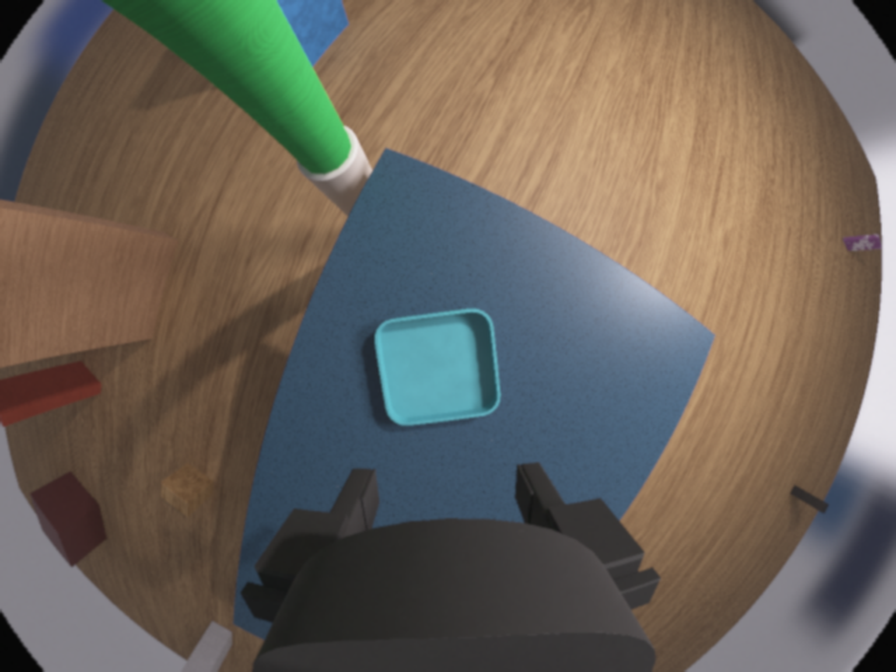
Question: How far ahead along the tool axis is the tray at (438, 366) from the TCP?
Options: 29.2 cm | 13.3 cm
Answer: 29.2 cm

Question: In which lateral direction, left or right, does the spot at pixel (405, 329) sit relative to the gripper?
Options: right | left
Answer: left

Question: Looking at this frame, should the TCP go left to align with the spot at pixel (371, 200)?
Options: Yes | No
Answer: Yes

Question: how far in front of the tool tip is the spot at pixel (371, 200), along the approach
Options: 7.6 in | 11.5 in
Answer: 11.5 in

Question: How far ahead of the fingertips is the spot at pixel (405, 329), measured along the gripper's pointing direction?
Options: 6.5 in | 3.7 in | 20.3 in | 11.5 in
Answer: 11.5 in

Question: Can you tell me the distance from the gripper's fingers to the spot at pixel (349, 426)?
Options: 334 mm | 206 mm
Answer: 334 mm

